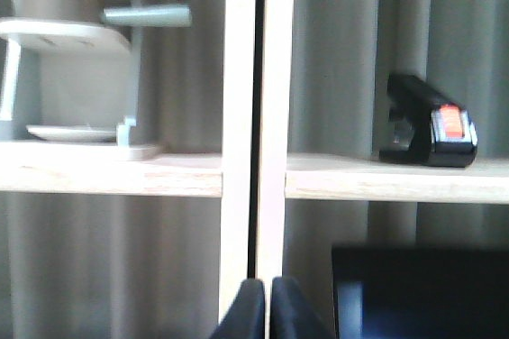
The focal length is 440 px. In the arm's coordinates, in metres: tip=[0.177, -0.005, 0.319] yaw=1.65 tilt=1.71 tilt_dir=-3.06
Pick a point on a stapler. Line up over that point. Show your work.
Stapler: at (430, 133)
Going straight down, the gripper lands at: (265, 309)
Error right in the picture ≈ 0.141 m
Error up in the picture ≈ 0.259 m
Picture right, in the arm's axes = (cos(yaw), sin(yaw)) = (cos(1.65), sin(1.65)) = (-0.079, 0.997)
Picture up, in the arm's axes = (-sin(yaw), cos(yaw)) = (-0.997, -0.079)
Move = error right * picture right + error up * picture up = 0.141 * (-0.079, 0.997) + 0.259 * (-0.997, -0.079) = (-0.269, 0.120) m
Goal = tip + move = (0.177, -0.005) + (-0.269, 0.120) = (-0.092, 0.115) m
Length of the move = sqrt((-0.269)^2 + 0.120^2) = 0.295 m
Lined up already (within 0.02 m)? 0.295 >= 0.02, so no
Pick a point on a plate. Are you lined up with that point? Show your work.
Plate: at (75, 133)
Going straight down, the gripper lands at: (265, 309)
Error right in the picture ≈ -0.159 m
Error up in the picture ≈ 0.281 m
Picture right, in the arm's axes = (cos(yaw), sin(yaw)) = (cos(1.65), sin(1.65)) = (-0.079, 0.997)
Picture up, in the arm's axes = (-sin(yaw), cos(yaw)) = (-0.997, -0.079)
Move = error right * picture right + error up * picture up = -0.159 * (-0.079, 0.997) + 0.281 * (-0.997, -0.079) = (-0.268, -0.181) m
Goal = tip + move = (0.177, -0.005) + (-0.268, -0.181) = (-0.091, -0.186) m
Length of the move = sqrt((-0.268)^2 + (-0.181)^2) = 0.323 m
Lined up (within 0.02 m)? 0.323 >= 0.02, so no
